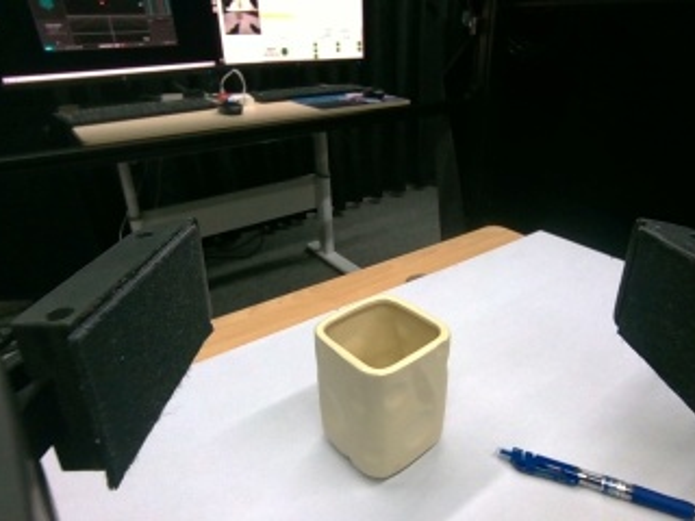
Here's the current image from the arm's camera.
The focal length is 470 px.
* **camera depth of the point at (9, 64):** 53 in
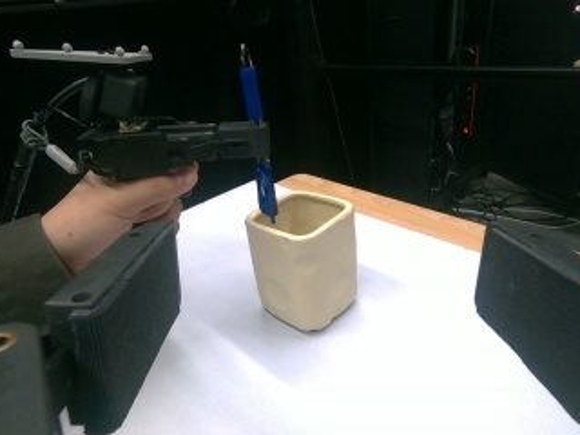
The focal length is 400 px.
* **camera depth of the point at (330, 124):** 63 in
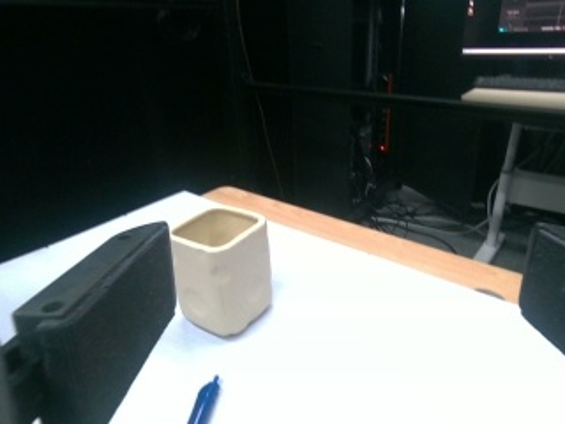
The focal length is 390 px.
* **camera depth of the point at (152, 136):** 51 in
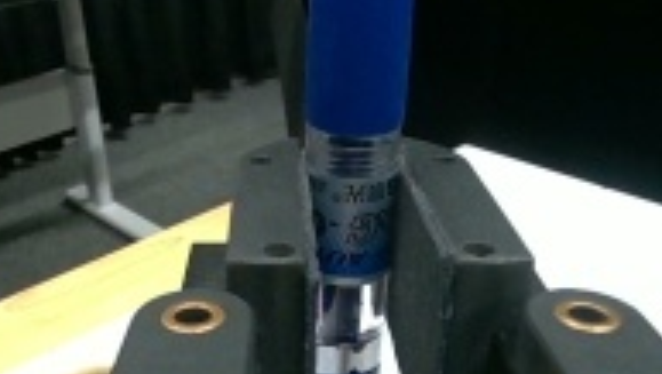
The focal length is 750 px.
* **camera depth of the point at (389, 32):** 3 in
